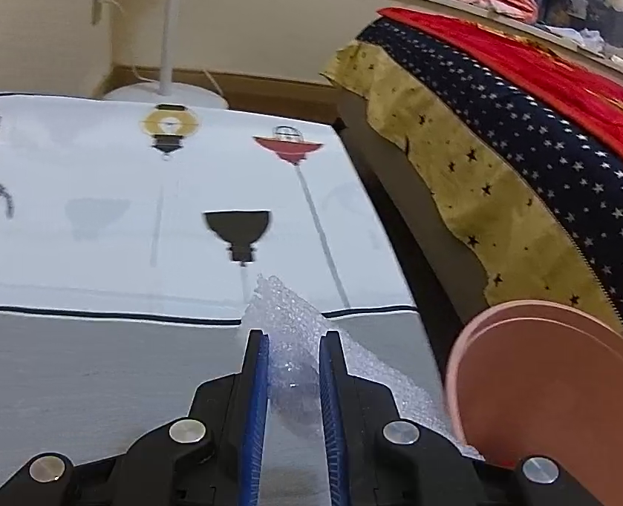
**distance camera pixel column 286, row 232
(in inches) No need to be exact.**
The camera is 15in from pixel column 286, row 232.

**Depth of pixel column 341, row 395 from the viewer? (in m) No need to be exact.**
It's about 0.09m away.

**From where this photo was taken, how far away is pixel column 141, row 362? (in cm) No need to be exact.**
It's 25cm away.

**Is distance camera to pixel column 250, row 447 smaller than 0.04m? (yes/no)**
No

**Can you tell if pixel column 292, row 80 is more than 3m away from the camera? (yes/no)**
No

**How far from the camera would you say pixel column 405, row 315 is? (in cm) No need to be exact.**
Approximately 32cm.

